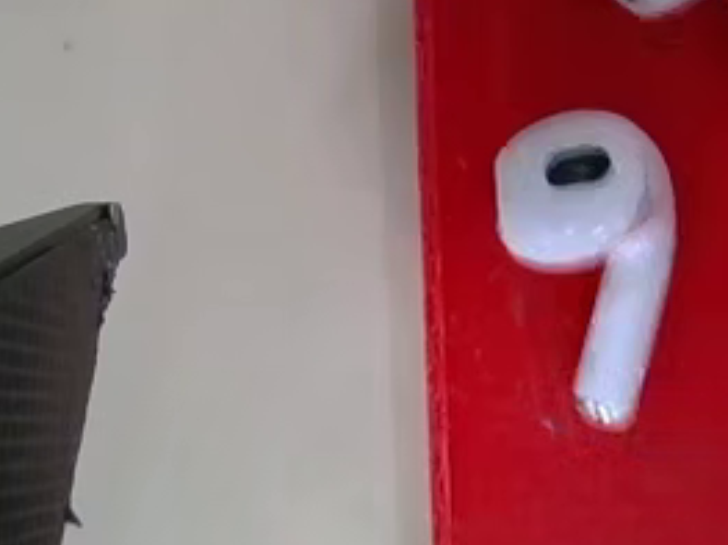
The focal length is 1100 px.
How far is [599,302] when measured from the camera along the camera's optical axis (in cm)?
12.7

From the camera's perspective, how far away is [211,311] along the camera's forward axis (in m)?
0.133

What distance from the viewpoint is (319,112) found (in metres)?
0.131

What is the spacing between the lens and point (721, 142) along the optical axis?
0.128 m

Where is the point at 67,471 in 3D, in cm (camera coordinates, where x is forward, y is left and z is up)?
(9.3, 2.4, -1.6)

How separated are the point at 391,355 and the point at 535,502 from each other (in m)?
0.025

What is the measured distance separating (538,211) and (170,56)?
4.9 centimetres

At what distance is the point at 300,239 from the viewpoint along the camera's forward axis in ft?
0.433

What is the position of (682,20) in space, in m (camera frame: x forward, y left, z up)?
(0.127, -0.038, 0.030)

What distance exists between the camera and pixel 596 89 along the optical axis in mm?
130

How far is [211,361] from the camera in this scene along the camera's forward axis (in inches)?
5.20

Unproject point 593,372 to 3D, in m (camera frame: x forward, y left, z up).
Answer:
(0.126, -0.026, -0.011)

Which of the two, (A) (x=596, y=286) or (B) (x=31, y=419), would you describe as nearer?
(B) (x=31, y=419)

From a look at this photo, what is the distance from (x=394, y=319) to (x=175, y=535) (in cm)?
3.5

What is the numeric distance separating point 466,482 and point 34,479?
0.064 metres

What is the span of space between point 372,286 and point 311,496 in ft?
0.083

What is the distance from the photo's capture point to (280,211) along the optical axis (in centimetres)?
13.2

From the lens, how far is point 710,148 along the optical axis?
129mm

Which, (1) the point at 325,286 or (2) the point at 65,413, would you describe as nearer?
(2) the point at 65,413
